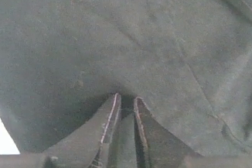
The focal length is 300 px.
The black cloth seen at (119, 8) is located 5 cm from the end effector's fingertips.
